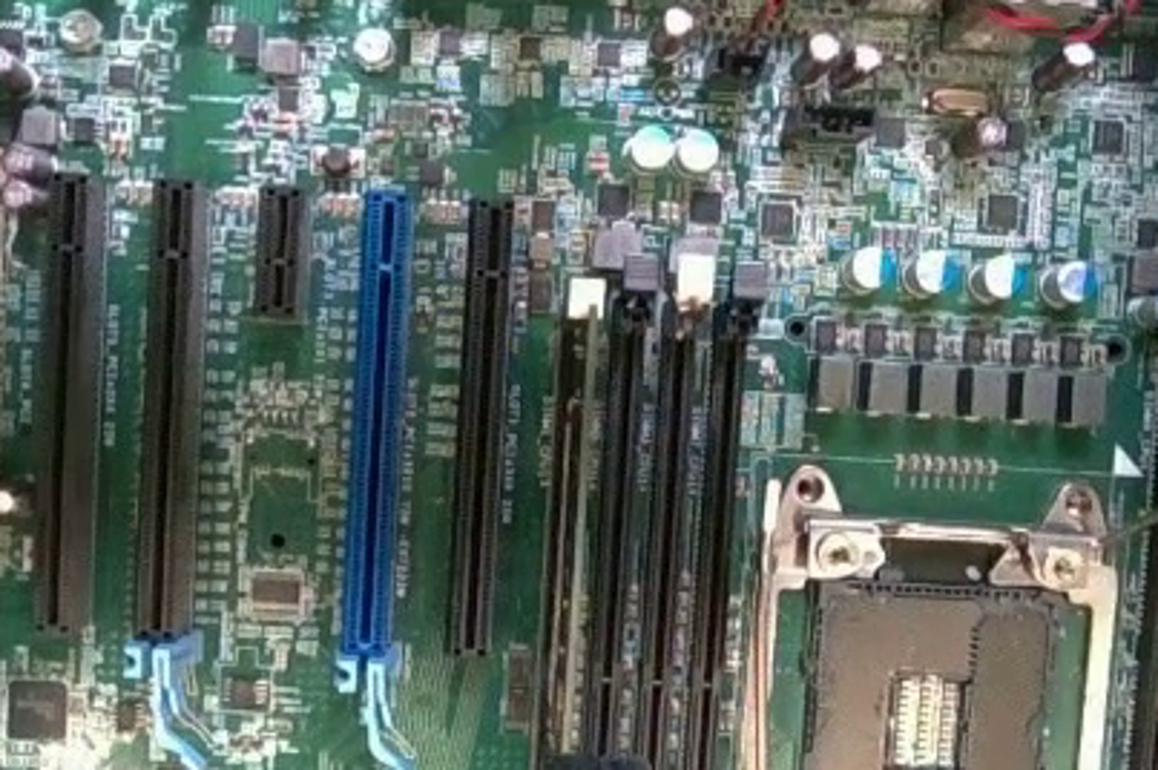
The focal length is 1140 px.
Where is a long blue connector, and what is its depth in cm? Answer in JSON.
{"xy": [380, 426], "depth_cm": 22.3}
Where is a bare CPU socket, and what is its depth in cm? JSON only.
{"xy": [938, 713], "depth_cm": 23.2}
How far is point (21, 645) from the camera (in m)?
0.227
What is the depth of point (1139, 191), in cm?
22.9
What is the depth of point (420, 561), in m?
0.228
